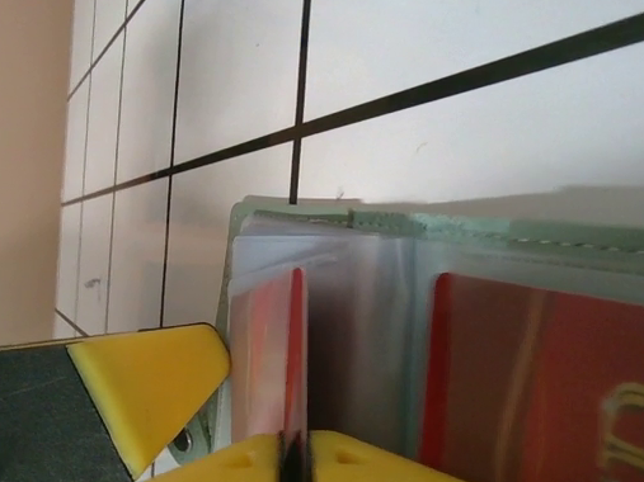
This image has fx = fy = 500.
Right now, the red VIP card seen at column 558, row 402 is 46 mm from the gripper tips.
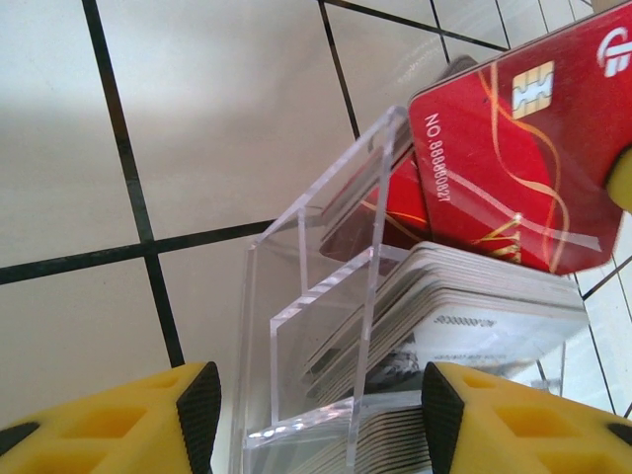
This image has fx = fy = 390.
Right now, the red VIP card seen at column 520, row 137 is 74 mm from the gripper tips.
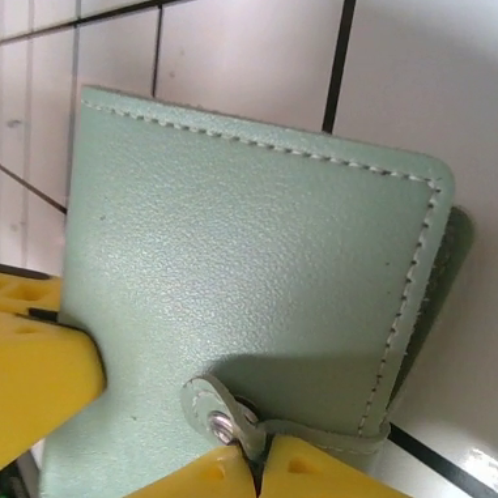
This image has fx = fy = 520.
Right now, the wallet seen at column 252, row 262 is 38 mm from the gripper tips.
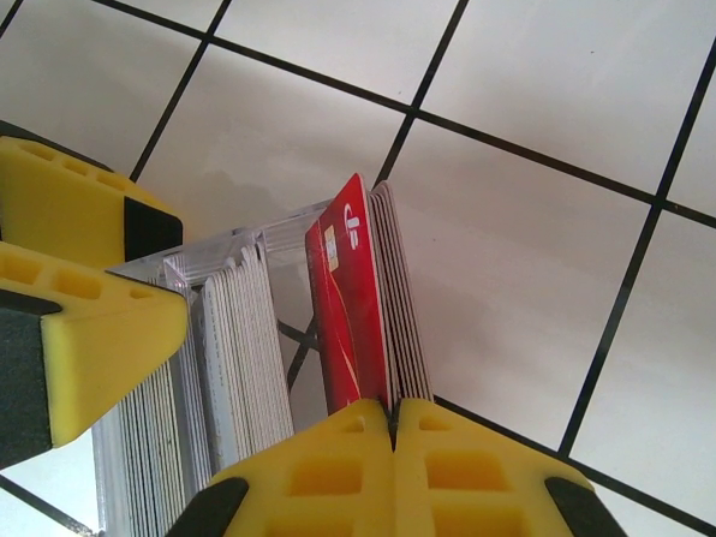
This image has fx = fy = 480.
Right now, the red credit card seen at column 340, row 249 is 47 mm from the gripper tips.
